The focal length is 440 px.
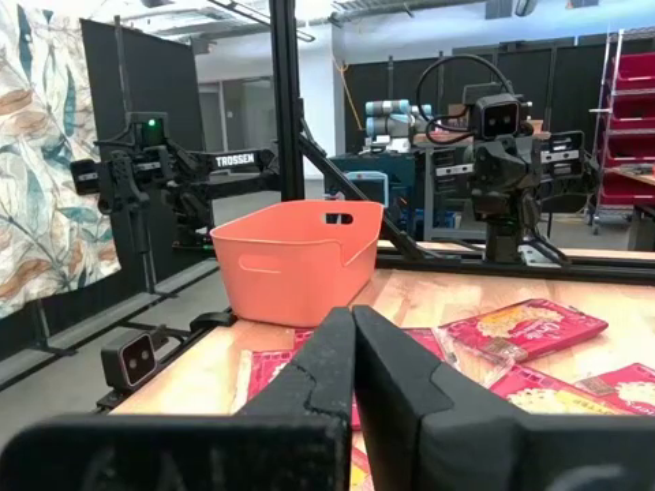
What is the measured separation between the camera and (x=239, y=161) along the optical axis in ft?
2.988

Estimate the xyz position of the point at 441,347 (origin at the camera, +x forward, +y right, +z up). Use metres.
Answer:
(0.483, 0.123, -0.110)

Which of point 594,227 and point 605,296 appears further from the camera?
point 594,227

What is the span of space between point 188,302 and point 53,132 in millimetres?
1240

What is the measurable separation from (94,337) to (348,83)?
3307 mm

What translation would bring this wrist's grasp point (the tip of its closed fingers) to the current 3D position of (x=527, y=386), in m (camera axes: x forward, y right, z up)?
(0.277, 0.167, -0.103)

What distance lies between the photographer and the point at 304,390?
0.209 ft

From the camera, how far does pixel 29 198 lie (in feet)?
6.529

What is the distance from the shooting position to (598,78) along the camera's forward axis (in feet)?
11.689

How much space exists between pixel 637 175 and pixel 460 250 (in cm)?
246.5

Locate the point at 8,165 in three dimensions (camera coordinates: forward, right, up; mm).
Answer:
(1891, -1432, 359)

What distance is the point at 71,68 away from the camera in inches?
86.19

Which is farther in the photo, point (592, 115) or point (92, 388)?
point (592, 115)

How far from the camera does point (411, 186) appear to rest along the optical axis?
8.851 feet

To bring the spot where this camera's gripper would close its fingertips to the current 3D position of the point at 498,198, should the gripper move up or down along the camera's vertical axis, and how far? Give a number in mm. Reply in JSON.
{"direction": "up", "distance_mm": 89}

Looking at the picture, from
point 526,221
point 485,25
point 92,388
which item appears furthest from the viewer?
point 485,25

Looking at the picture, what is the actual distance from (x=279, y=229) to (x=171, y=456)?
70.1cm

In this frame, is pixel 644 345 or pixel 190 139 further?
pixel 190 139

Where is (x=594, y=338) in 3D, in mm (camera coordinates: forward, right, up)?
(507, 299, -105)

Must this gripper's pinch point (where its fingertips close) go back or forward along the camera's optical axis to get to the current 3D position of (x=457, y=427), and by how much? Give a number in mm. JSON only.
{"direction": "back", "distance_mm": 59}

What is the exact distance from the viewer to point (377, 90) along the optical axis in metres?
4.283

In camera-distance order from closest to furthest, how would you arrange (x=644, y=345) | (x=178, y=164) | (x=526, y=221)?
(x=644, y=345) → (x=526, y=221) → (x=178, y=164)

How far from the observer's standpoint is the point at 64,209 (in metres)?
2.186

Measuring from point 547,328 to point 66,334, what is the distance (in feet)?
8.107

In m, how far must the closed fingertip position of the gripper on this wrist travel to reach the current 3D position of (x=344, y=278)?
0.453

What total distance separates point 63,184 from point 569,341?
93.19 inches

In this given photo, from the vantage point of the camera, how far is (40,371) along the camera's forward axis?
1.980 metres
